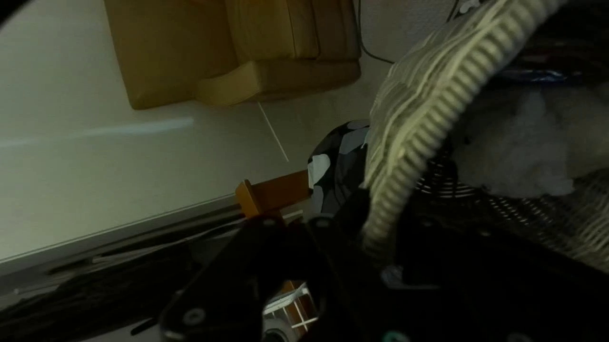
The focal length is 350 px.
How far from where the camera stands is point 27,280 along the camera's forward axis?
1411mm

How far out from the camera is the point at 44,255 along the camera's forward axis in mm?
1392

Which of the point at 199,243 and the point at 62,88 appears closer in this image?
the point at 62,88

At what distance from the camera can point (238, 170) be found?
6.201 ft

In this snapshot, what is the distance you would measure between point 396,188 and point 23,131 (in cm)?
176.6

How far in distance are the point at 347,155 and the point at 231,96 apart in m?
0.817

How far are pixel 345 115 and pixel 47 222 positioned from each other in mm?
1424

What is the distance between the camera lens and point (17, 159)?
1396 mm

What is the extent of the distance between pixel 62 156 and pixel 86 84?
342 millimetres

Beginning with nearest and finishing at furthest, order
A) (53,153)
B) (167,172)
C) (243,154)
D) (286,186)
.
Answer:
(286,186) → (53,153) → (167,172) → (243,154)

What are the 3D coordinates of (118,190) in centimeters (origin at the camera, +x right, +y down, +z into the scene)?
(-84.5, 7.8, 155.8)

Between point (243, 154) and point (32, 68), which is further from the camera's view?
point (243, 154)

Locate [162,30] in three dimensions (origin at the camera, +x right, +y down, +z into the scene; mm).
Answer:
(-695, -684, 1677)

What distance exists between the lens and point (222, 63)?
1.848 m

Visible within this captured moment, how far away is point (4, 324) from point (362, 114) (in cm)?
166.7

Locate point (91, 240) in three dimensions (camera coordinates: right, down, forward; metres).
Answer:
(-0.901, 0.282, 1.457)

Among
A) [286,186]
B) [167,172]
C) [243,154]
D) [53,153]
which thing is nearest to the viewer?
[286,186]

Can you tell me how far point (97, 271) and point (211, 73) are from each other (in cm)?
108.6

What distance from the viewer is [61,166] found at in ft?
4.811

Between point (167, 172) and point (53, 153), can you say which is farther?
point (167, 172)

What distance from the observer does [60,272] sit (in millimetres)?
1474

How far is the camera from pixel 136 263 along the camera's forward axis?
1.665 m

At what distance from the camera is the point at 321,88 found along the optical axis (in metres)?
1.613
